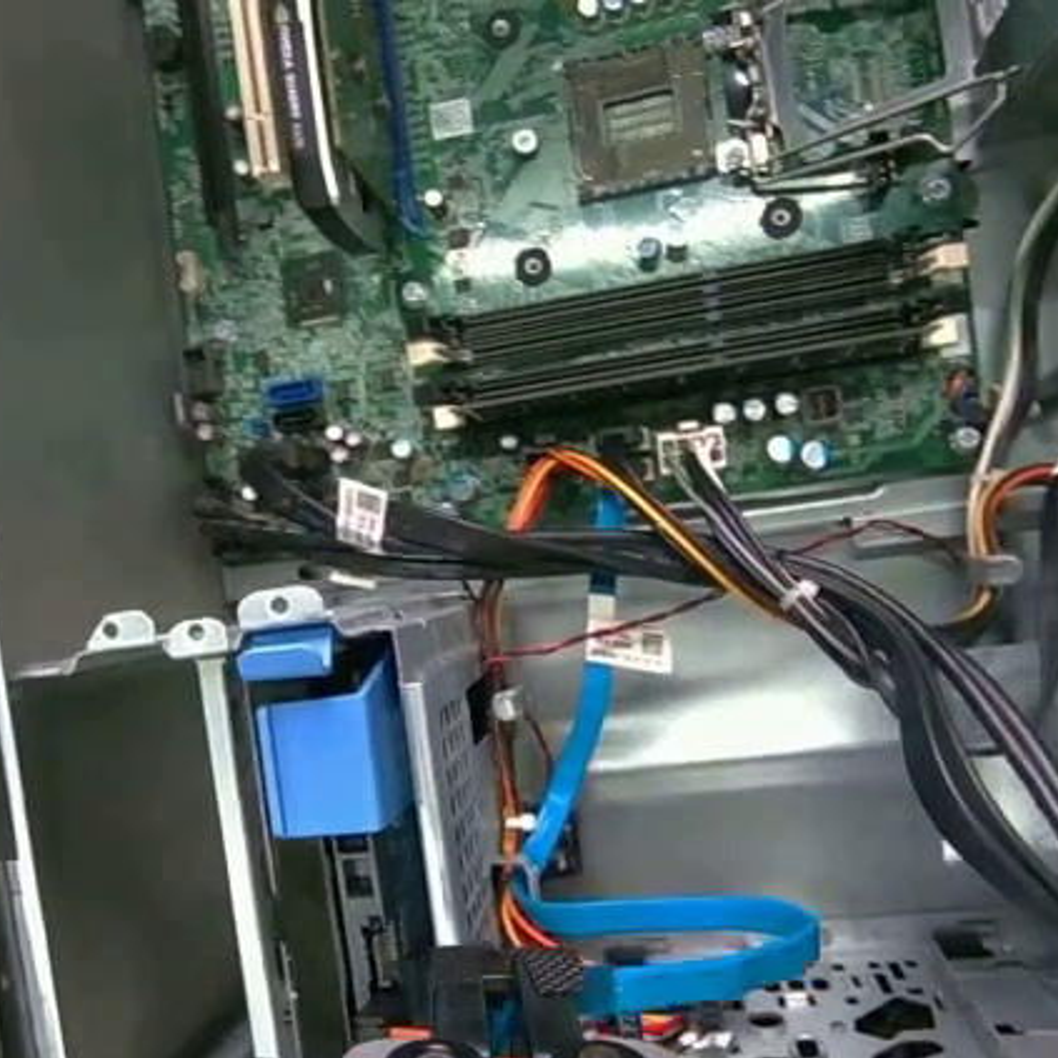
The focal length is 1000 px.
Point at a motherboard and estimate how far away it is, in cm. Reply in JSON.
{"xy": [639, 231], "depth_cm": 30.4}
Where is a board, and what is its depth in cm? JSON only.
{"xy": [283, 306], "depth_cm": 33.0}
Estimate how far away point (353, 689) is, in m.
0.194
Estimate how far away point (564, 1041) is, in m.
0.123
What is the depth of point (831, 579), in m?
0.252
